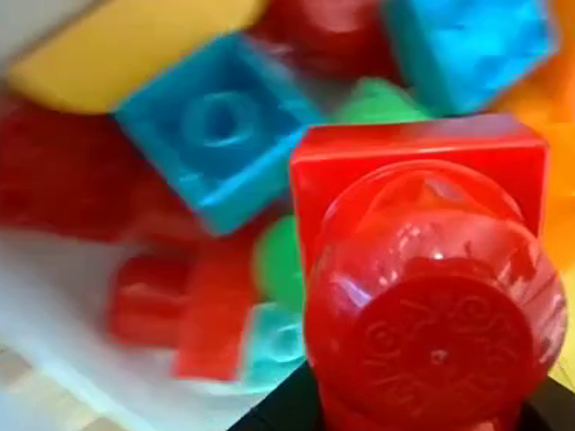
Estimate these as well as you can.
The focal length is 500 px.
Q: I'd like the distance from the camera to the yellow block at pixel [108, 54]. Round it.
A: About 4 inches.
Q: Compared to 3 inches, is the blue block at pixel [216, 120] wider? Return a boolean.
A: false
